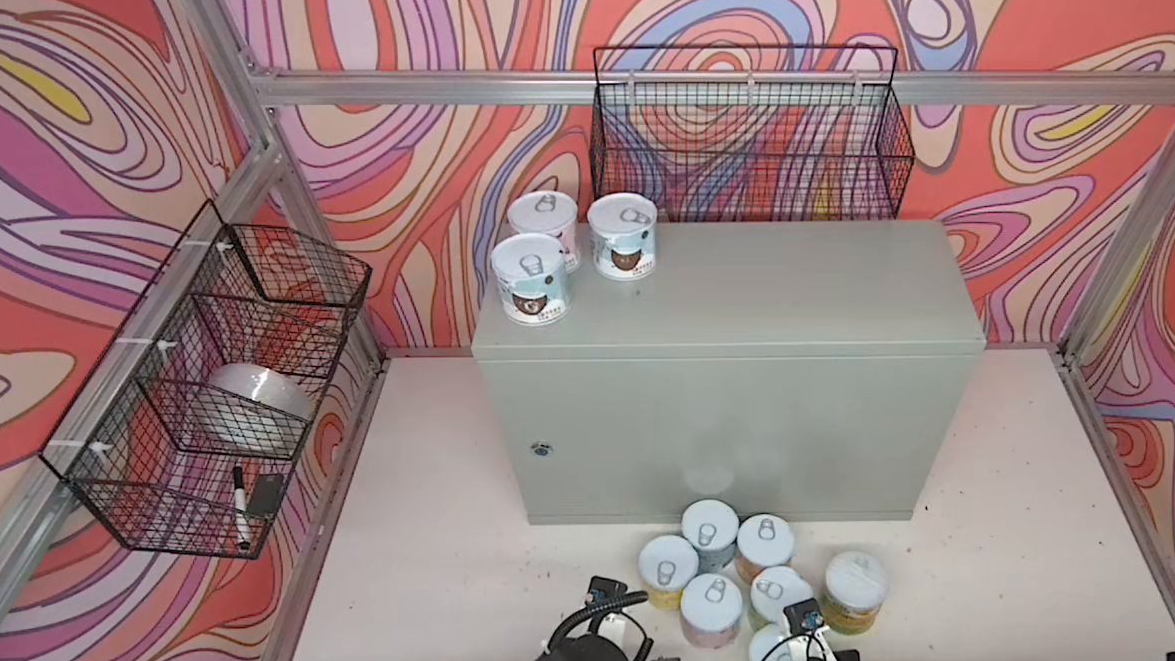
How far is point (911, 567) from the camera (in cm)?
99.2
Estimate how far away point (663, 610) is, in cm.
92.3
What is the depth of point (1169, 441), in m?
1.033
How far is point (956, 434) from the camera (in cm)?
112.8
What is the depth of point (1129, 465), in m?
1.143
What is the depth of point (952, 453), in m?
1.120
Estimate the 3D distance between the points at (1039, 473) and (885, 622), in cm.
35.9
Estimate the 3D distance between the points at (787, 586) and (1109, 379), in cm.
70.0
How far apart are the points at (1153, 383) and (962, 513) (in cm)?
35.1
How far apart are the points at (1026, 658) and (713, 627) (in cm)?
37.5
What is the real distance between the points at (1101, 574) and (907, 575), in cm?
26.8
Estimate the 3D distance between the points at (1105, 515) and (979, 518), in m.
0.185
